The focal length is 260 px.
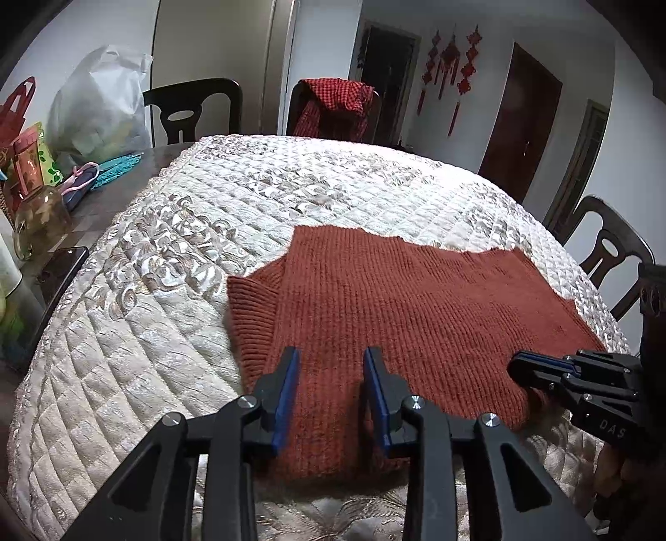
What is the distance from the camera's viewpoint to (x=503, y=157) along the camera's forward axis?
1.959 metres

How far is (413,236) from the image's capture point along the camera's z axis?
0.288 meters

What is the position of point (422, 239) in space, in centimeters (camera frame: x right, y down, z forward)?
(11.0, -5.5, 28.3)

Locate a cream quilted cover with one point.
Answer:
[333, 183]

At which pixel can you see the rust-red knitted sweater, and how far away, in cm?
(396, 300), 17.5 cm

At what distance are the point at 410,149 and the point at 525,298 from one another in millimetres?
3488

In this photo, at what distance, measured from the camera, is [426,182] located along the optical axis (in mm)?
443

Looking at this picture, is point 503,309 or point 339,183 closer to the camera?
point 503,309

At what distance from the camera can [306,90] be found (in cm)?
86.7

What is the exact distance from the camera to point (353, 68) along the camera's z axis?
2.346 metres

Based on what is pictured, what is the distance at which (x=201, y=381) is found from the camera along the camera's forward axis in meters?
0.132

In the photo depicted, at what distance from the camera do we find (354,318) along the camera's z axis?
6.19 inches

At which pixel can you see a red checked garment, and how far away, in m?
(333, 104), 0.846 m

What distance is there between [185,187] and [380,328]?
0.335m

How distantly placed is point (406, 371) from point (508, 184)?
3.134 m

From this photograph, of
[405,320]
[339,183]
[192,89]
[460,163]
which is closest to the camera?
[405,320]

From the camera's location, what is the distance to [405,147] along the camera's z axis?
308.0 cm

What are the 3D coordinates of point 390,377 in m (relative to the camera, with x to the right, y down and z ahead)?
(0.024, 0.035, 0.093)

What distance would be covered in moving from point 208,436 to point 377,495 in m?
0.096

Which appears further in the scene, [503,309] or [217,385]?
[503,309]
